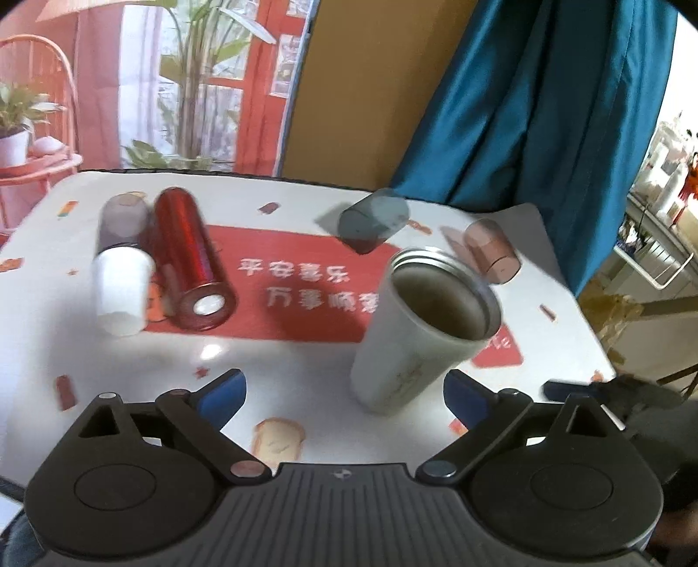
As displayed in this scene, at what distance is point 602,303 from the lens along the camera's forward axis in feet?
2.420

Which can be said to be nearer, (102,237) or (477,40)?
(102,237)

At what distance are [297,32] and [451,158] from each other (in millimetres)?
416

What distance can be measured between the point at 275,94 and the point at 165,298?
53.2 cm

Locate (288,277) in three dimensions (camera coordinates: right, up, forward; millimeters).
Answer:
(-66, 23, 379)

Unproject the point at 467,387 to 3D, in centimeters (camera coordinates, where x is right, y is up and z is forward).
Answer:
(4.7, -3.5, 11.6)

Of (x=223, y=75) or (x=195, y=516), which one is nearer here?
(x=195, y=516)

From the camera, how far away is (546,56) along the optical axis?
329mm

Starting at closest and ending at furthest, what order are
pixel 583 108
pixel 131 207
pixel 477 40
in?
pixel 131 207, pixel 583 108, pixel 477 40

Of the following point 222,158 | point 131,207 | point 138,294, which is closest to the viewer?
point 138,294

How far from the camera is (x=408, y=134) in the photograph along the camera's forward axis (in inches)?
21.47

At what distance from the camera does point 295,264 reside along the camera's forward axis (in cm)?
39.7

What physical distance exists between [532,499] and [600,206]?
1.829ft

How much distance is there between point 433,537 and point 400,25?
25.53 inches

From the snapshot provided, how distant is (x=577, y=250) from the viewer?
486mm

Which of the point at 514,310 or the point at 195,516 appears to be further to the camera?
the point at 514,310

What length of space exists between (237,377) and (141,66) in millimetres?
697

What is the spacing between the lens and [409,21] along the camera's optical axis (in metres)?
0.408

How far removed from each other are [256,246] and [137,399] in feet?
0.787

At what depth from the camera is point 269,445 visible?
0.241 meters

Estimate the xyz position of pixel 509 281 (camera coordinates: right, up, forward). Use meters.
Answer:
(0.277, 0.025, 0.498)

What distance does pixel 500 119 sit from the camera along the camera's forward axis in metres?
0.439

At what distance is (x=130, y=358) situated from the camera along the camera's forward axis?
25.1 centimetres
